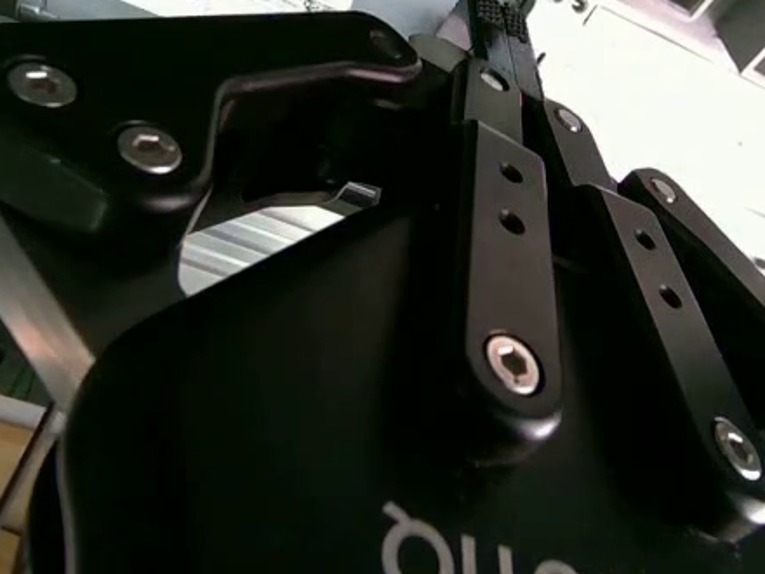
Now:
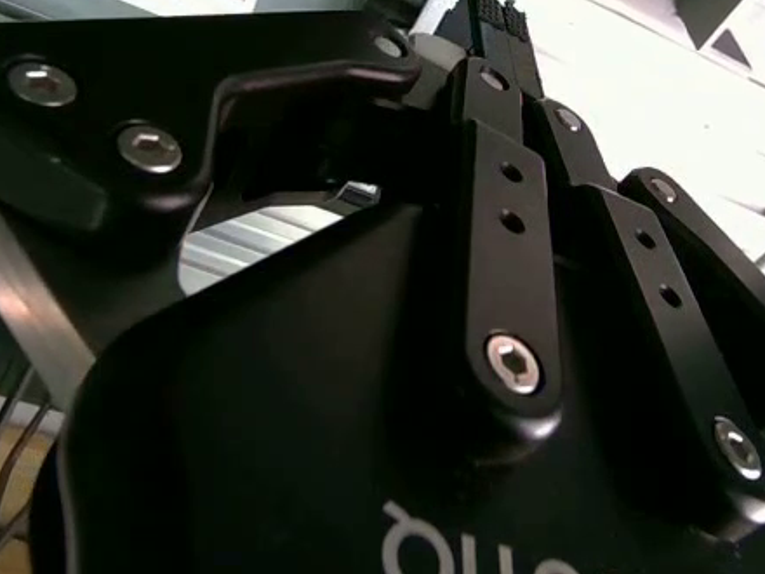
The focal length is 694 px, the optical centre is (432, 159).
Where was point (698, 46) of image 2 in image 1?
[740, 69]
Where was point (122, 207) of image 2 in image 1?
on the gripper
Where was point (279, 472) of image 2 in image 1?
on the gripper
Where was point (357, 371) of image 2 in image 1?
on the gripper
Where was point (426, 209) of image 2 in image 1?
on the gripper
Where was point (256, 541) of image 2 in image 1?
on the gripper
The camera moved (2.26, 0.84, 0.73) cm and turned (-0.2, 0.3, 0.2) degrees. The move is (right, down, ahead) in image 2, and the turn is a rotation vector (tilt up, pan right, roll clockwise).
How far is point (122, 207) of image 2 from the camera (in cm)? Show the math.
In image 1: it moves with the camera, so can't triangulate
Estimated depth: about 7.0 cm
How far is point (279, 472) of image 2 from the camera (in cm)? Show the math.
In image 1: it moves with the camera, so can't triangulate
Estimated depth: about 5.7 cm
